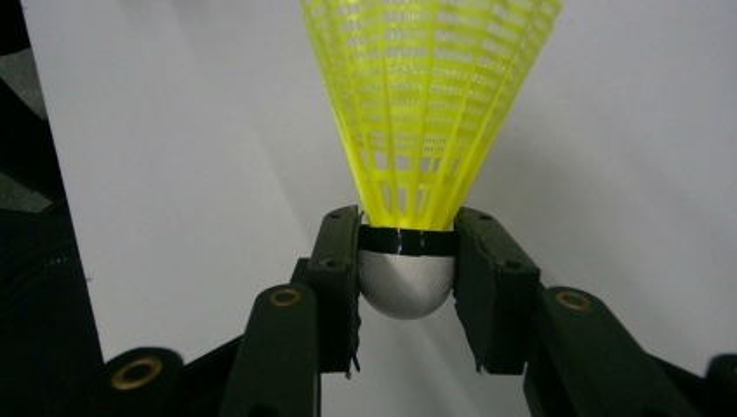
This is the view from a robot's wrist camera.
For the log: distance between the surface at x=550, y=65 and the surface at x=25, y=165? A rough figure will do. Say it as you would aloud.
Forty-eight centimetres
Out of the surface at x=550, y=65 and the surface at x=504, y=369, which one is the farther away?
The surface at x=550, y=65
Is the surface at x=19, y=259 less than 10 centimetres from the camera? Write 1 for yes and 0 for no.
0
